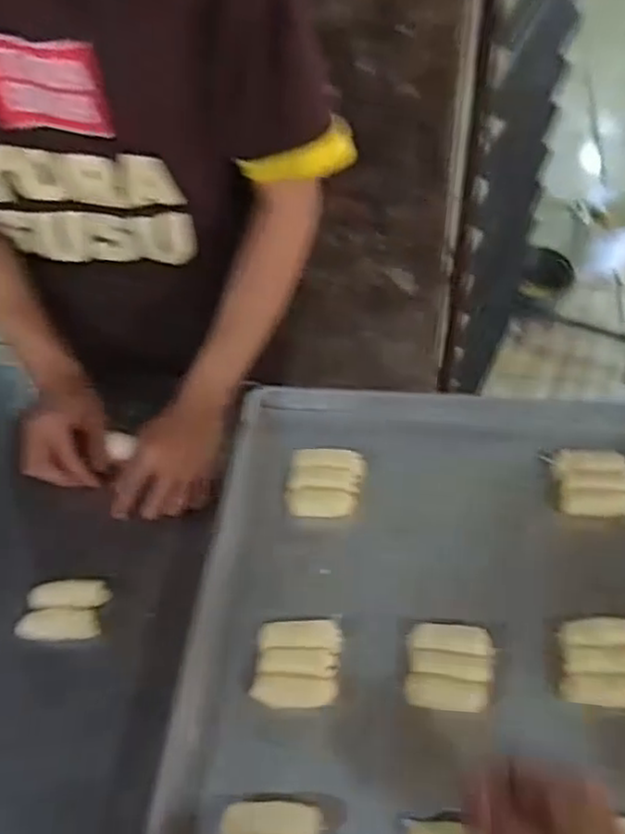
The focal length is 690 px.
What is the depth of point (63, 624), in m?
0.657
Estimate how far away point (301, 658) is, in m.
0.613
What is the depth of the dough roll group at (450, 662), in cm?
62.3
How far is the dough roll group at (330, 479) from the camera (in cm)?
71.0
